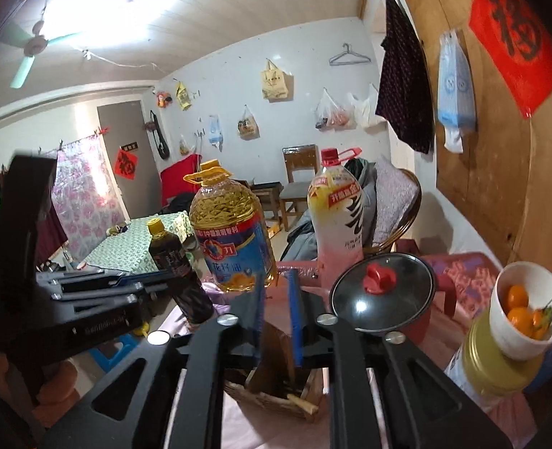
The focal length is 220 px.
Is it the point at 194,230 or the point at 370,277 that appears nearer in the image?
the point at 370,277

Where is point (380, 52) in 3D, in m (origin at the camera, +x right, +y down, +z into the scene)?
(0.961, -1.565, 1.404)

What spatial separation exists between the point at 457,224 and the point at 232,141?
7.854 feet

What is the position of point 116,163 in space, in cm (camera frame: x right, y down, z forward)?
(-196.0, -73.5, 214.2)

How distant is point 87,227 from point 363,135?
10.115ft

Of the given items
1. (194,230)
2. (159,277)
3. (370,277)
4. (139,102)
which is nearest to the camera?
(159,277)

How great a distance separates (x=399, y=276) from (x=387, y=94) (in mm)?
961

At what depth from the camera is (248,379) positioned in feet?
0.71

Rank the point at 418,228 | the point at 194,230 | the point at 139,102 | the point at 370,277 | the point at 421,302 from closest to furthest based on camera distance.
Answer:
the point at 421,302 → the point at 370,277 → the point at 194,230 → the point at 418,228 → the point at 139,102

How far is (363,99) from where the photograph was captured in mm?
1854

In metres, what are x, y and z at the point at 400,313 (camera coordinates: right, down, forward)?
(0.163, 0.119, 0.243)

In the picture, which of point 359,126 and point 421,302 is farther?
point 359,126

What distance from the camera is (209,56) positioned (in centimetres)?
199.6

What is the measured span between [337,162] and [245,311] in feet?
1.11

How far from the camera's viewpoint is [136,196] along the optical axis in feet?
8.12

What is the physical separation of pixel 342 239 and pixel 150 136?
125.78 inches

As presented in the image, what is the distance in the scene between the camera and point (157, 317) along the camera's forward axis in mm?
1530

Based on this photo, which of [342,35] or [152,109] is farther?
[152,109]

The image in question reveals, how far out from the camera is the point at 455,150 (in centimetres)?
51.4

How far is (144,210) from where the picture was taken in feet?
8.48

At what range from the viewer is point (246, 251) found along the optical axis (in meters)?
0.46

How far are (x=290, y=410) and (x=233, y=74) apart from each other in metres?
2.73

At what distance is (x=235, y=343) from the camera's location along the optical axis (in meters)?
0.07
